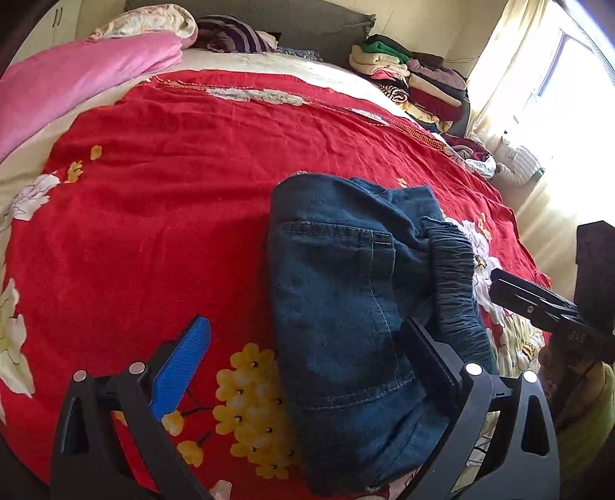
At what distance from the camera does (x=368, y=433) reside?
0.272ft

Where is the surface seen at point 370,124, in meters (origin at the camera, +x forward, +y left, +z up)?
(0.431, -0.136, 0.270)

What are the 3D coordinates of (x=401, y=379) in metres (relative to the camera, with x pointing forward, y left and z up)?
(0.099, -0.048, -0.063)

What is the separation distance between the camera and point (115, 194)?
0.483 feet

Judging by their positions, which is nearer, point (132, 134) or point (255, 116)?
point (132, 134)

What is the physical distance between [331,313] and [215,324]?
6.5 centimetres

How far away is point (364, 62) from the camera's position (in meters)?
1.284

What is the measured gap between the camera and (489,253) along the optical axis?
0.914 ft

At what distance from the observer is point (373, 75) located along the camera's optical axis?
49.53 inches

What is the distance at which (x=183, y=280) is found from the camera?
129 mm

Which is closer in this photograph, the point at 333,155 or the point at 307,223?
the point at 307,223

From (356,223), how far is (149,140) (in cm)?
23.2

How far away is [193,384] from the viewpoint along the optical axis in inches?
3.93

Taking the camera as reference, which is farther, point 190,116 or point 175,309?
point 190,116

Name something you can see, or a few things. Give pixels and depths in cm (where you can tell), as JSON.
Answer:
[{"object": "elastic waistband", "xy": [457, 277], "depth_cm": 12.4}, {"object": "red flowered bedspread", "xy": [154, 192], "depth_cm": 16.1}, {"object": "pink quilt", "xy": [77, 77]}, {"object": "bright curtain", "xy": [501, 70]}]

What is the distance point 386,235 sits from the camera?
134 mm

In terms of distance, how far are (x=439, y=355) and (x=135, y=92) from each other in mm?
522
